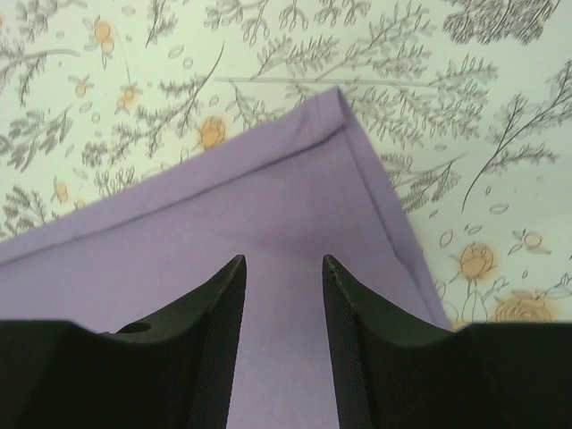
Input: How far away does the spot at pixel x=319, y=293 sit from the point where this was shot? Tell me briefly.
Output: Roughly 21.5 cm from the viewpoint.
Input: i need the depth for the spot at pixel x=44, y=312
Tell me briefly.
Output: It's roughly 27.3 cm from the lens.
Input: Taking depth into account, what's the distance between the spot at pixel x=53, y=415 and the spot at pixel x=319, y=293? Tell me briefly.
Output: Roughly 18.8 cm.
Input: What's nearer the camera in this picture, the spot at pixel x=348, y=313 or the spot at pixel x=53, y=415? Tell me briefly.
Output: The spot at pixel x=53, y=415, by the look of it.
Input: Can you tell if the spot at pixel x=410, y=67 is closer to the camera than the spot at pixel x=282, y=318? Yes or no?
Output: yes
Input: need distance the spot at pixel x=282, y=318 to the spot at pixel x=410, y=67
Tell me briefly.
Output: They're about 16.5 cm apart.
Input: The spot at pixel x=348, y=313 and the spot at pixel x=359, y=147: distance? Tell me briefly.
Output: The distance is about 13.3 cm.
Input: What depth does the camera see the spot at pixel x=359, y=147 at? Tell me briefly.
Output: Roughly 20.1 cm from the viewpoint.
